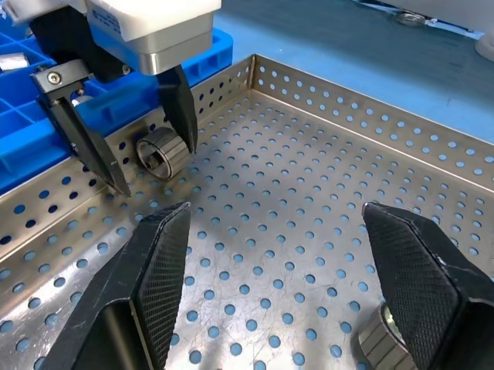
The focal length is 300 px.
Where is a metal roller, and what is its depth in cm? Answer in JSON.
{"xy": [164, 153], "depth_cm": 21.4}
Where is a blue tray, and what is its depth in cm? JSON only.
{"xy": [32, 146], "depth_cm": 17.0}
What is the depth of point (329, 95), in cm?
29.3
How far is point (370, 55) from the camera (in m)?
0.414
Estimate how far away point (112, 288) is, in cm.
6.1
